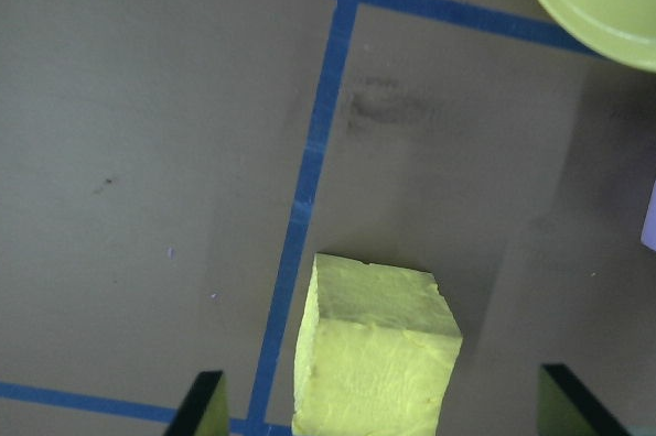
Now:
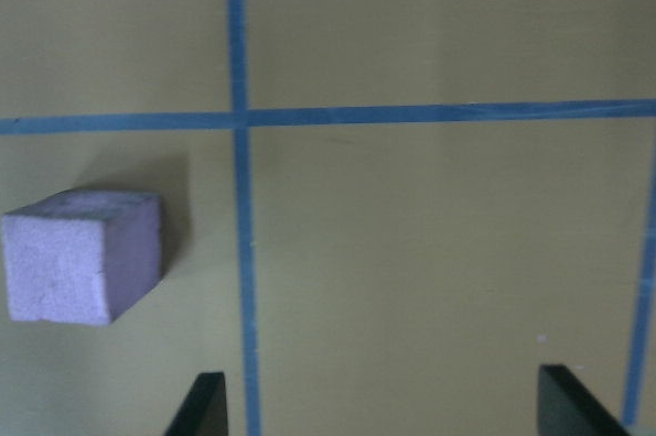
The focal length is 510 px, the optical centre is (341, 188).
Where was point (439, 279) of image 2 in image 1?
[42, 154]
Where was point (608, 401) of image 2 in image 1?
[245, 342]
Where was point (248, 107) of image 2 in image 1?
out of view
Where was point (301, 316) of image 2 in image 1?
out of view
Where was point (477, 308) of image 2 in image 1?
[92, 203]
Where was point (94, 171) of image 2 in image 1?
out of view
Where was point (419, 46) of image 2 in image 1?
out of view
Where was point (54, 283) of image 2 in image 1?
out of view
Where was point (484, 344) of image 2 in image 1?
[99, 249]
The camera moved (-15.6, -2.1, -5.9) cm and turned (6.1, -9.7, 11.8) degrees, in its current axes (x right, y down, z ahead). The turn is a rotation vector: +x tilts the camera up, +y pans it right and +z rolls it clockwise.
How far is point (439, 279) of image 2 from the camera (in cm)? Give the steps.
In image 1: (42, 154)
Lens distortion: small
With the camera's turn undone = (42, 154) rotated by (-6.1, 9.7, -11.8) degrees = (152, 257)
Disparity in x = 152 − 439 = -287 px
Pixels from centre = 152 − 341 = -189 px
Depth = (focal length × move right − pixels from centre × move ahead) / disparity = (510 × (-15.6) − (-189) × (-5.9)) / (-287) = (-7956 − 1115.1) / (-287) = -9071.1 / (-287) = 31.6 cm
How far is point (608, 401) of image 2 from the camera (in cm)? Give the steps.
In image 1: (245, 342)
Lens distortion: small
With the camera's turn undone = (245, 342) rotated by (-6.1, 9.7, -11.8) degrees = (370, 409)
Disparity in x = 370 − 608 = -238 px
Pixels from centre = 370 − 341 = 29 px
Depth = (focal length × move right − pixels from centre × move ahead) / disparity = (510 × (-15.6) − 29 × (-5.9)) / (-238) = (-7956 − (-171.1)) / (-238) = -7784.9 / (-238) = 32.7 cm
